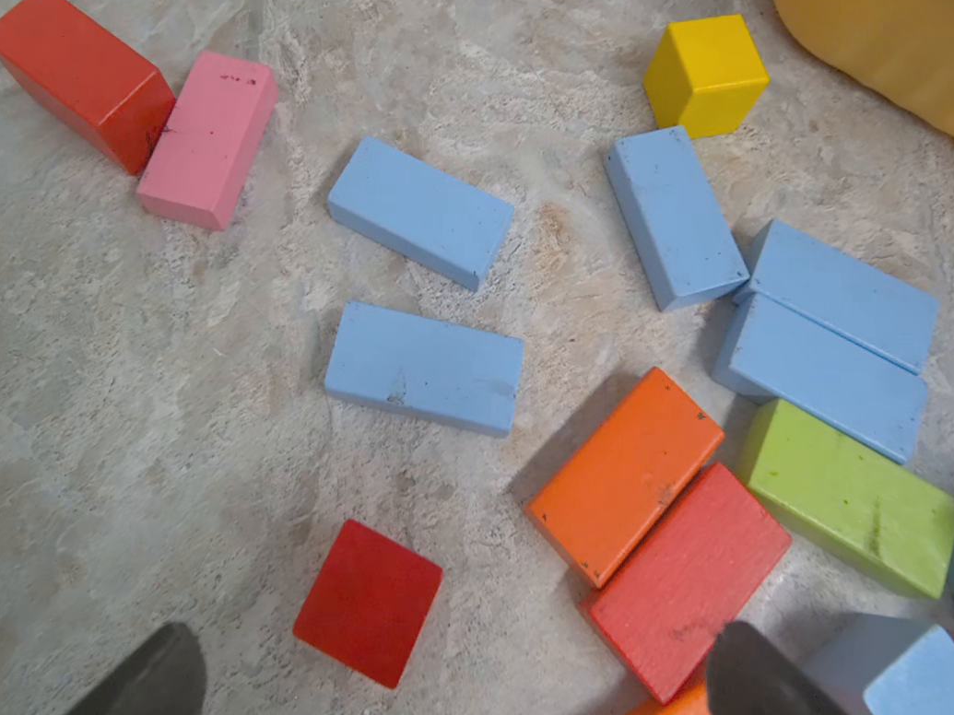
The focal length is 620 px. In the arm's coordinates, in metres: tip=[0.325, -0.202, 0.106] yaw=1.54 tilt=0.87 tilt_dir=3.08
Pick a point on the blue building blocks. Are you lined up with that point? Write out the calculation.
Blue building blocks: pixel (423, 368)
Going straight down, the gripper lands at: (451, 608)
Gap right in the image ≈ -0.009 m
Gap up in the image ≈ 0.062 m
Image right, in the arm's axes = (cos(yaw), sin(yaw)) = (cos(1.54), sin(1.54)) = (0.031, 1.000)
Image up, in the arm's axes = (-sin(yaw), cos(yaw)) = (-1.000, 0.031)
Move = gap right × image right + gap up × image up = -0.009 × (0.031, 1.000) + 0.062 × (-1.000, 0.031) = (-0.062, -0.007) m
New position = tip + move = (0.325, -0.202) + (-0.062, -0.007) = (0.263, -0.209) m
Length of the move = √((-0.062)² + (-0.007)²) = 0.062 m
Lined up (within 0.02 m)? 0.062 ≥ 0.02, so no
